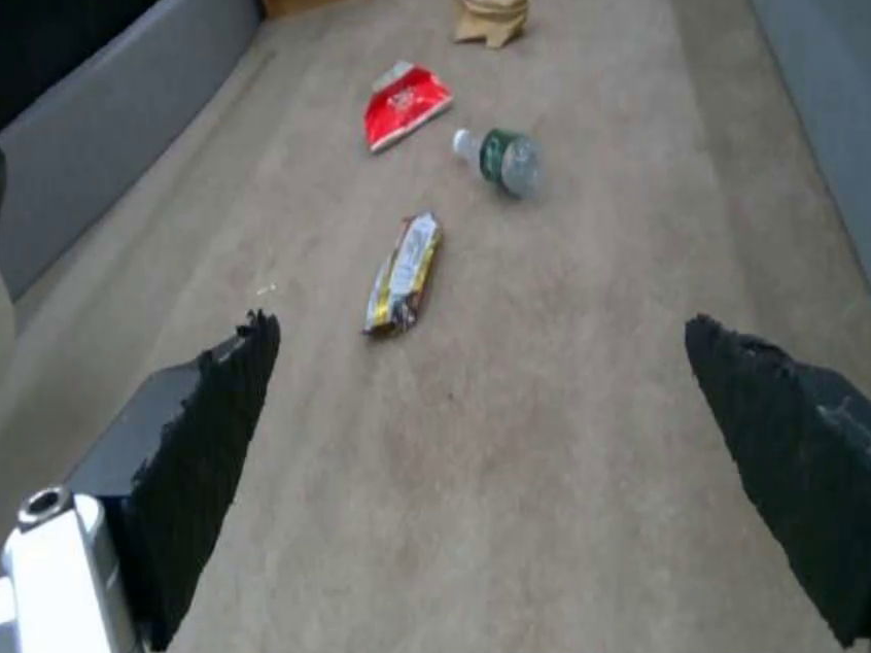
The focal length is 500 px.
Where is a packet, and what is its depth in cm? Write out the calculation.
Location: (405, 104)
Opposite edges: (364, 124), (437, 76)
Span in the image = √((437 − 364)² + (124 − 76)²) = 87 px
Real span ≈ 15.0 cm
Depth = focal length × real span ÷ span in the image = 500 × 15.0 ÷ 87 = 86.2 cm
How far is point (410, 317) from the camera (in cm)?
61.5
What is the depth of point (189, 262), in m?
0.843
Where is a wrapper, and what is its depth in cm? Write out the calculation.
Location: (405, 274)
Opposite edges: (385, 333), (422, 214)
Span in the image = √((422 − 385)² + (333 − 214)²) = 125 px
Real span ≈ 16.0 cm
Depth = focal length × real span ÷ span in the image = 500 × 16.0 ÷ 125 = 64.0 cm
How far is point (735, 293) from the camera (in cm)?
52.4
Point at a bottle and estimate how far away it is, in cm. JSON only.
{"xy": [500, 157], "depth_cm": 67.2}
